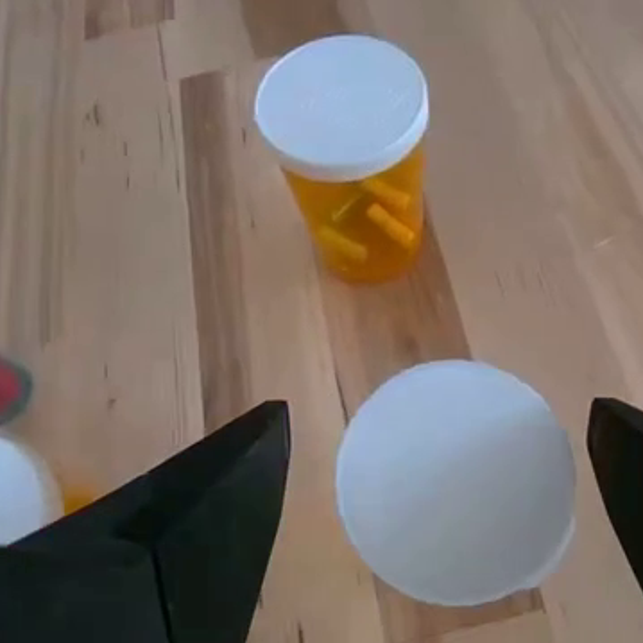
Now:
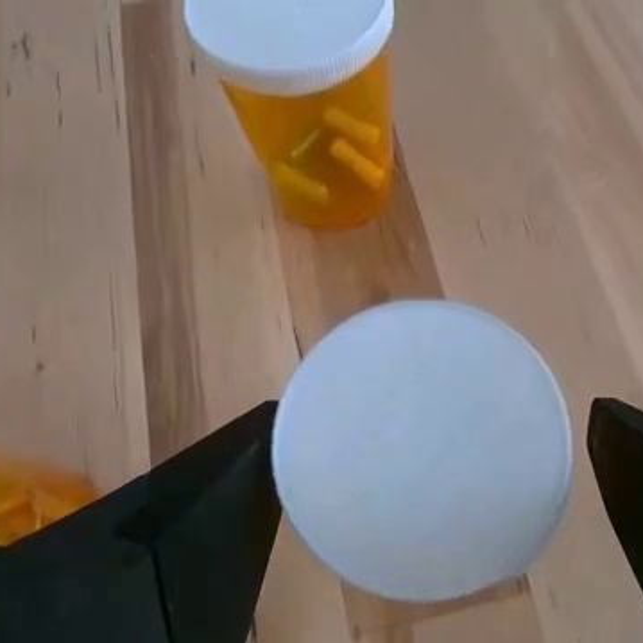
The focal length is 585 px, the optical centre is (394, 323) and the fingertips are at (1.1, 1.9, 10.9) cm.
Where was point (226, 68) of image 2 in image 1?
[288, 160]
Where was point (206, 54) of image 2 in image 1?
[271, 146]
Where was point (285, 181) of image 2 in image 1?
[329, 242]
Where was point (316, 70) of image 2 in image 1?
[365, 164]
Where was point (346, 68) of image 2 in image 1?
[390, 160]
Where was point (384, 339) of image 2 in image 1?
[419, 394]
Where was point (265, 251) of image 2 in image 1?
[310, 304]
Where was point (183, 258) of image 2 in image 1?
[237, 309]
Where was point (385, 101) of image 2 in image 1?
[418, 175]
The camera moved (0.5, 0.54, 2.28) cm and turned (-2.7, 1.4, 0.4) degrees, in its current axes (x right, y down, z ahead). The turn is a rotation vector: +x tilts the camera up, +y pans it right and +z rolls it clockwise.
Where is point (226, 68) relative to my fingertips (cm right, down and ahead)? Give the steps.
Match in image 1: (288, 160)
Lens distortion: small
With the camera's turn undone = (288, 160) rotated by (2.7, -1.4, -0.4) degrees = (270, 130)
Parallax in y = 130 - 68 = 62 px
Pixels from centre = 130 - 323 = -193 px
Depth = (focal length * move down - pixels from centre * move ahead) / parallax = (585 * 0.54 - (-193) * 2.28) / 62 = (315.9 - (-440.04)) / 62 = 755.94 / 62 = 12.2 cm
Right of the camera = (x - centre x) * depth / focal length = (226 - 394) * 12.2 / 585 = -3.5 cm
Down from the camera = (y - centre y) * depth / focal length = (68 - 323) * 12.2 / 585 = -5.3 cm
From the fingertips = (right, down, depth) - fingertips = (-3.5, -5.3, 12.2) - (1.1, 1.9, 10.9) = (-4.6, -7.2, 1.3) cm
Between the fingers? no
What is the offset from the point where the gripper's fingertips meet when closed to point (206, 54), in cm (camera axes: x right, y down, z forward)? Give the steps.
Match in image 1: (271, 146)
Lens distortion: small
With the camera's turn undone = (271, 146) rotated by (2.7, -1.4, -0.4) degrees = (253, 115)
Parallax in y = 115 - 54 = 61 px
Pixels from centre = 115 - 323 = -208 px
Depth = (focal length * move down - pixels from centre * move ahead) / parallax = (585 * 0.54 - (-208) * 2.28) / 61 = (315.9 - (-474.24)) / 61 = 790.14 / 61 = 13.0 cm
Right of the camera = (x - centre x) * depth / focal length = (206 - 394) * 13.0 / 585 = -4.2 cm
Down from the camera = (y - centre y) * depth / focal length = (54 - 323) * 13.0 / 585 = -6.0 cm
From the fingertips = (right, down, depth) - fingertips = (-4.2, -6.0, 13.0) - (1.1, 1.9, 10.9) = (-5.3, -7.9, 2.1) cm
Between the fingers? no
